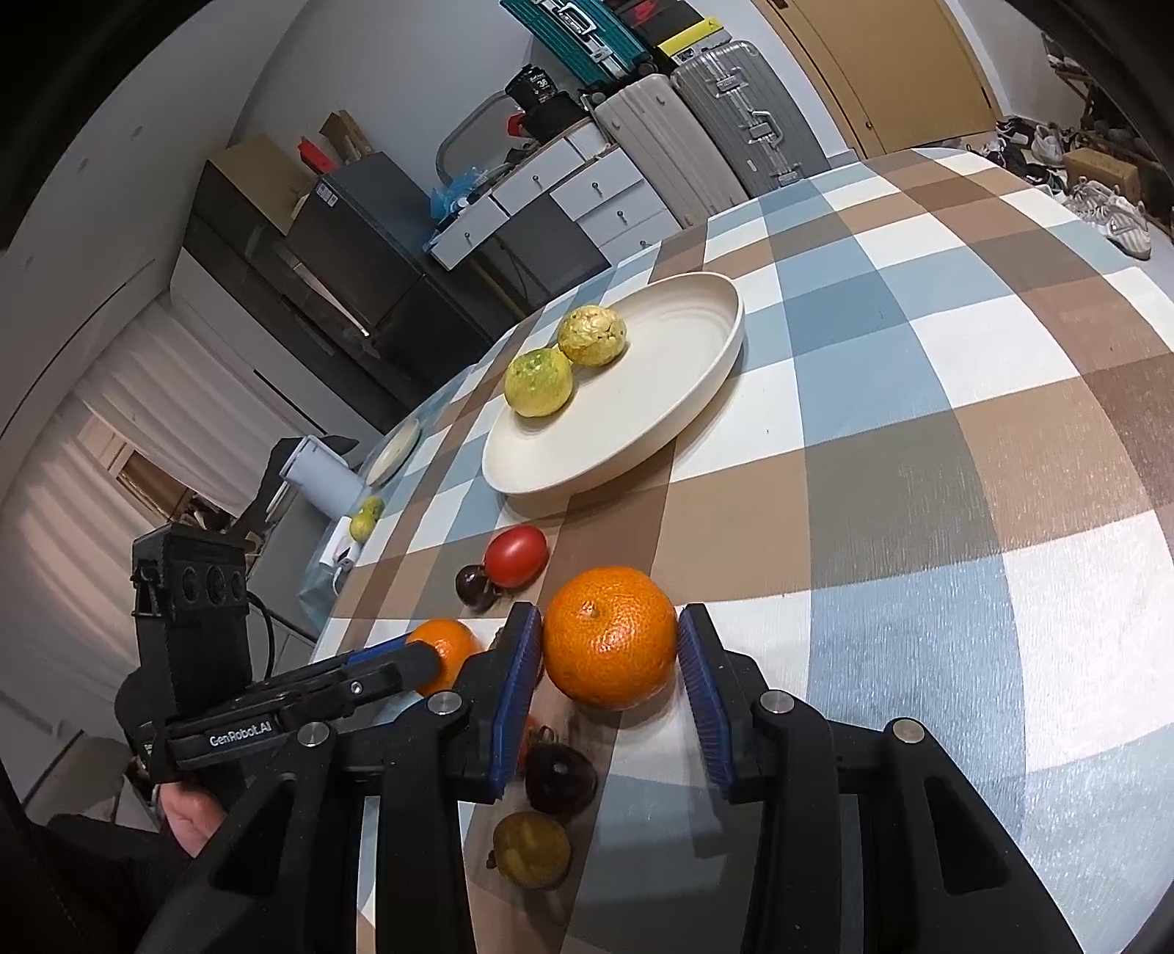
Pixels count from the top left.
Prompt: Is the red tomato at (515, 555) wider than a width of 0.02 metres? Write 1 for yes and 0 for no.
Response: 1

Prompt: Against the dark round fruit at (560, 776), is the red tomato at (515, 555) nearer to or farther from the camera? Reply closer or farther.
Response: Farther

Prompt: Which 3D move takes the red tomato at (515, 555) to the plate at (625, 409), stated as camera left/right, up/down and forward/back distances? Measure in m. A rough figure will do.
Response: Right 0.06 metres, up 0.08 metres and forward 0.05 metres

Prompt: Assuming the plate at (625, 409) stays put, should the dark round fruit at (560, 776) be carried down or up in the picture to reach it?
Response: Up

